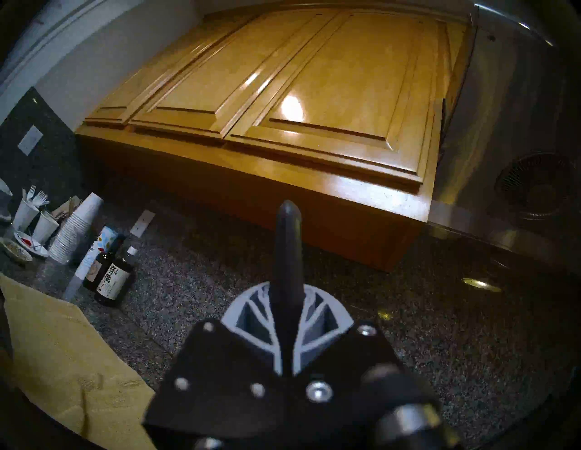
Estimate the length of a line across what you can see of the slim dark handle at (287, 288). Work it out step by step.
Actual size ≈ 1.6 cm
Edges: (269, 288), (303, 288)
Size in the image = 303 − 269 = 34 px
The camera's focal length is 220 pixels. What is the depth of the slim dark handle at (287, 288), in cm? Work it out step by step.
Depth = focal length × actual size ÷ size in the image = 220 × 1.6 ÷ 34 = 10.4 cm
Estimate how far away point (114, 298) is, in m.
0.631
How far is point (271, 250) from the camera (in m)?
0.664
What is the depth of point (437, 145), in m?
0.389
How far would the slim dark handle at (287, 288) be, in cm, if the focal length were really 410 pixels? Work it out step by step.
Depth = focal length × actual size ÷ size in the image = 410 × 1.6 ÷ 34 = 19.3 cm
